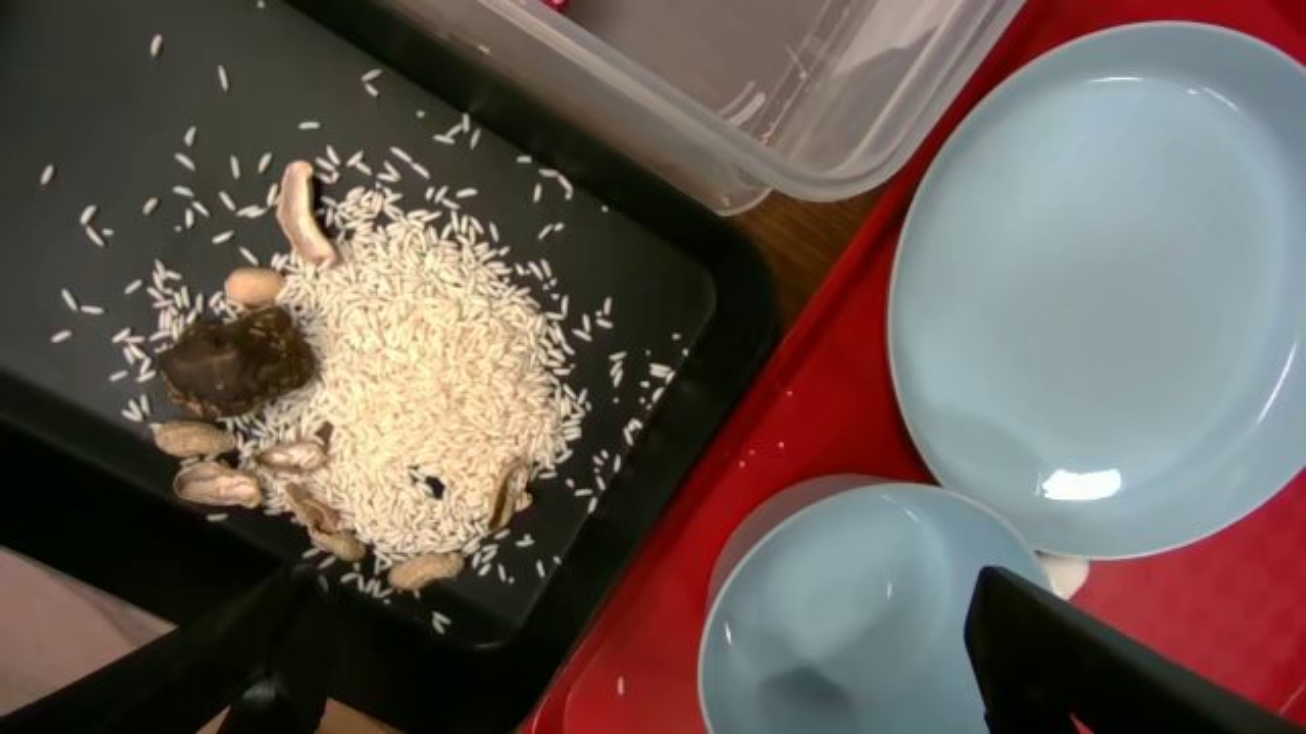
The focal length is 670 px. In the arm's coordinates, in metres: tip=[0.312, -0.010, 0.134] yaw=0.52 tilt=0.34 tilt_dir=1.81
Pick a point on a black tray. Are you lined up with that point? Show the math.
Black tray: at (92, 518)
Going straight down, the gripper lands at: (611, 413)
Offset right in the picture ≈ -0.166 m
Offset up in the picture ≈ -0.030 m
Picture right, in the arm's axes = (cos(yaw), sin(yaw)) = (cos(0.52), sin(0.52)) = (0.868, 0.497)
Picture up, in the arm's axes = (-sin(yaw), cos(yaw)) = (-0.497, 0.868)
Move = offset right · picture right + offset up · picture up = -0.166 · (0.868, 0.497) + (-0.030) · (-0.497, 0.868) = (-0.129, -0.109) m
Goal = tip + move = (0.312, -0.010) + (-0.129, -0.109) = (0.183, -0.119) m
Distance to move = √((-0.129)² + (-0.109)²) = 0.169 m
Lined up (within 0.02 m)? 0.169 ≥ 0.02, so no
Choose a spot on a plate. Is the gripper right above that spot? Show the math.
Plate: at (1098, 296)
Going straight down, the gripper lands at: (611, 413)
Offset right in the picture ≈ 0.181 m
Offset up in the picture ≈ 0.043 m
Picture right, in the arm's axes = (cos(yaw), sin(yaw)) = (cos(0.52), sin(0.52)) = (0.868, 0.497)
Picture up, in the arm's axes = (-sin(yaw), cos(yaw)) = (-0.497, 0.868)
Move = offset right · picture right + offset up · picture up = 0.181 · (0.868, 0.497) + 0.043 · (-0.497, 0.868) = (0.136, 0.127) m
Goal = tip + move = (0.312, -0.010) + (0.136, 0.127) = (0.448, 0.117) m
Distance to move = √(0.136² + 0.127²) = 0.186 m
Lined up (within 0.02 m)? 0.186 ≥ 0.02, so no
